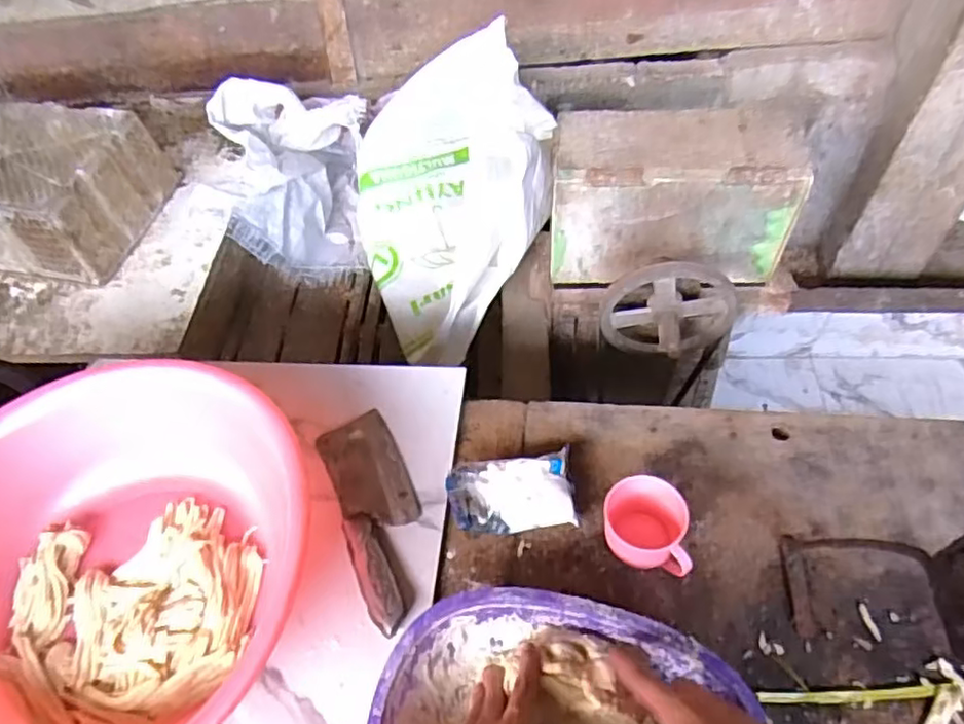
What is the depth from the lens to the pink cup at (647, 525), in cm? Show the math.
Edge pixels: (647, 475), (647, 569)
Physical size across the line of sight ≈ 9.1 cm
Size in pixels = 569 - 475 = 94 px
Focal length ≈ 670 px
Distance = focal length × physical size / size in pixels = 670 × 9.1 / 94 = 64.9 cm
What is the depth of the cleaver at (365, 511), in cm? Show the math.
Edge pixels: (331, 429), (393, 636)
Physical size across the line of sight ≈ 22.5 cm
Size in pixels = √((393 - 331)² + (636 - 429)²) = 216 px
Distance = focal length × physical size / size in pixels = 670 × 22.5 / 216 = 69.8 cm
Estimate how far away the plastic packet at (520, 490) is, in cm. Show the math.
Edge pixels: (448, 503), (572, 486)
Physical size across the line of sight ≈ 13.0 cm
Size in pixels = √((572 - 448)² + (503 - 486)²) = 125 px
Distance = focal length × physical size / size in pixels = 670 × 13.0 / 125 = 69.7 cm
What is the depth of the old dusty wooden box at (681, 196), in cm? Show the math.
Edge pixels: (553, 191), (811, 188)
Physical size across the line of sight ≈ 39.9 cm
Size in pixels = √((811 - 553)² + (191 - 188)²) = 258 px
Distance = focal length × physical size / size in pixels = 670 × 39.9 / 258 = 103.6 cm
